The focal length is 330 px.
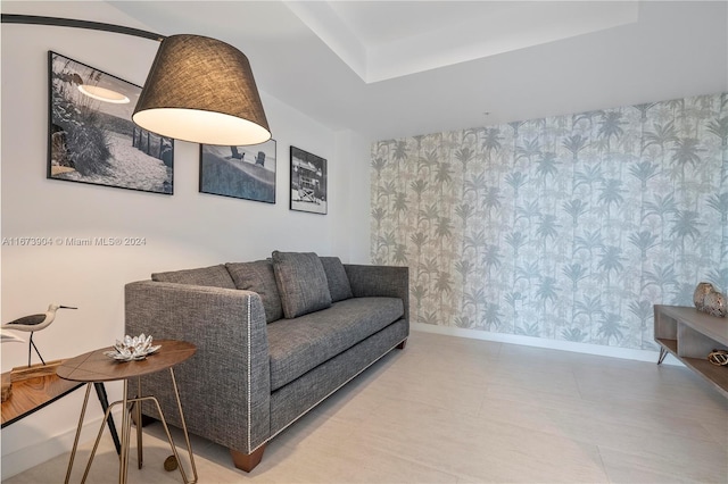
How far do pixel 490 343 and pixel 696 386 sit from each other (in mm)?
1461

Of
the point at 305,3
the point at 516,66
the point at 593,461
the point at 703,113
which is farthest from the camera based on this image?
the point at 703,113

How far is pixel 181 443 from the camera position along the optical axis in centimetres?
163

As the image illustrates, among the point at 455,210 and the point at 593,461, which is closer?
the point at 593,461

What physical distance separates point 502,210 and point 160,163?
9.91ft

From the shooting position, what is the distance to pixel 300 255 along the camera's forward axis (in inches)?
102

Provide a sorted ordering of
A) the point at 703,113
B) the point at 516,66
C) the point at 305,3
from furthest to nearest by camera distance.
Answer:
the point at 703,113
the point at 516,66
the point at 305,3

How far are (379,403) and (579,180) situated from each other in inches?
107

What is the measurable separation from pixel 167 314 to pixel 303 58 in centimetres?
178

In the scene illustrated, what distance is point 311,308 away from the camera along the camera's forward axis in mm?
2404

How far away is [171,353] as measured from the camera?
128cm

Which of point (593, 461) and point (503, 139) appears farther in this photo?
point (503, 139)

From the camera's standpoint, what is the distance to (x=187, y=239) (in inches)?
85.4

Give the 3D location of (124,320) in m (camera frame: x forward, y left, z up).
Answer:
(1.78, 1.28, -0.42)

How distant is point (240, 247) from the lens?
2.59 meters

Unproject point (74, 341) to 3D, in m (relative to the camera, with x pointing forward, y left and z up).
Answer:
(1.62, 1.41, -0.48)

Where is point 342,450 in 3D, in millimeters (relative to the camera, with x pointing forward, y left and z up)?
(1593, 101, -1000)

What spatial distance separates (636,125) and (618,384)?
86.9 inches

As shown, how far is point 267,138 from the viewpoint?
1427mm

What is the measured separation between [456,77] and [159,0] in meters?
1.91

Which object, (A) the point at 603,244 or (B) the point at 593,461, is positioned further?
(A) the point at 603,244

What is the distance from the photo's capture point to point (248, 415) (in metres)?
1.38

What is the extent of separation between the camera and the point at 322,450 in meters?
1.59
